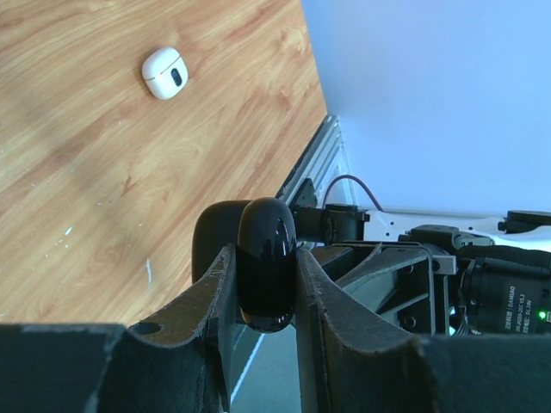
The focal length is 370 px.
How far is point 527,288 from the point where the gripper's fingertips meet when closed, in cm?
19.6

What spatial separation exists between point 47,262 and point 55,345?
331mm

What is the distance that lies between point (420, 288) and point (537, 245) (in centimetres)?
30.6

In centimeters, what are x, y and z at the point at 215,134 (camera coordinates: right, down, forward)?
(-8.0, -9.6, 49.6)

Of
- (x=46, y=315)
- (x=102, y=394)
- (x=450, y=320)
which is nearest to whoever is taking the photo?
(x=102, y=394)

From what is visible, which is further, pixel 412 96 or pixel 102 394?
pixel 412 96

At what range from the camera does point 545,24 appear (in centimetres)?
59.5

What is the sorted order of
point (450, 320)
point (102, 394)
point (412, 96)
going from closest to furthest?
point (102, 394)
point (450, 320)
point (412, 96)

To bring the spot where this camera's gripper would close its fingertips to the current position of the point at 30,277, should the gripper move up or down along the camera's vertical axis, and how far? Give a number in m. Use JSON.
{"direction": "down", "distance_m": 0.039}

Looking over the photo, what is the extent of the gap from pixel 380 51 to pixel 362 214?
344 mm

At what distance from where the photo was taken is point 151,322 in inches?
3.01

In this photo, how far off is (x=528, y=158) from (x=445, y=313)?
70.6cm

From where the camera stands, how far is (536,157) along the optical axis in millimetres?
745

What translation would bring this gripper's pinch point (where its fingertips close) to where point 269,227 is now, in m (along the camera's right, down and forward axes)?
(0.000, -0.011, -0.013)

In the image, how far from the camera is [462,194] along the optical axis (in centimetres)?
87.4

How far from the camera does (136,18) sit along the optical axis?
1.232ft

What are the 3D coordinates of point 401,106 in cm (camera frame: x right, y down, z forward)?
(26.6, -21.1, 78.8)

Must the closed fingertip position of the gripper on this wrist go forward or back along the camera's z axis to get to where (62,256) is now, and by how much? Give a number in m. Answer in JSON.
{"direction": "forward", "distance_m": 0.173}

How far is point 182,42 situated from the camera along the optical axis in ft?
1.42

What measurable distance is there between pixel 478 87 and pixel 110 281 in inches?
27.78

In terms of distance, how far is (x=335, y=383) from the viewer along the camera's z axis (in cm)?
6.5

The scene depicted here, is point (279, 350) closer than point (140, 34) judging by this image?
No

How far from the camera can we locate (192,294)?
3.73 inches

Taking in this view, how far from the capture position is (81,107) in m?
0.33

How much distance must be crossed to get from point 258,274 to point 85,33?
1.021ft

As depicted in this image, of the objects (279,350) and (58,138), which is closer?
(58,138)

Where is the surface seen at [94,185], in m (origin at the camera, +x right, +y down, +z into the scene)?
(-0.170, -0.020, 0.346)
